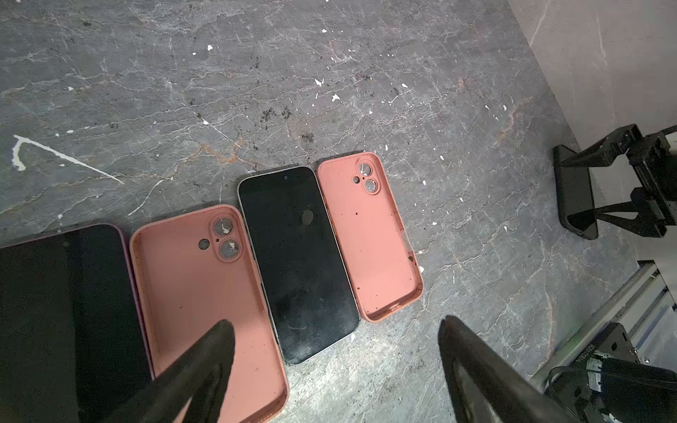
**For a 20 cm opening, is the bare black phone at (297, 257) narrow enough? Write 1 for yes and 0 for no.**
1

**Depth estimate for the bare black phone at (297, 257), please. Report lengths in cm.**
20.5 cm

